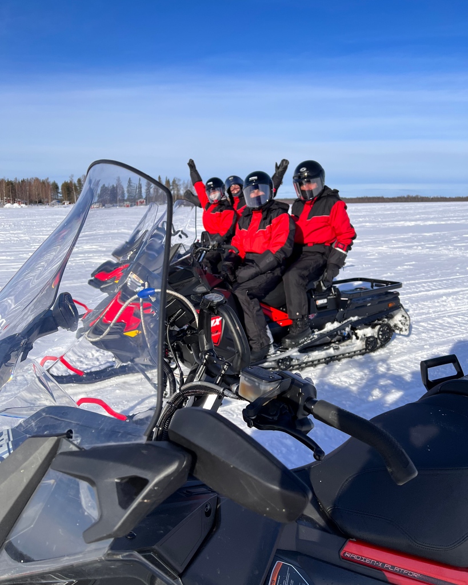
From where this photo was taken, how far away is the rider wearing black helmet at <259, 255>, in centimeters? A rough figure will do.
479
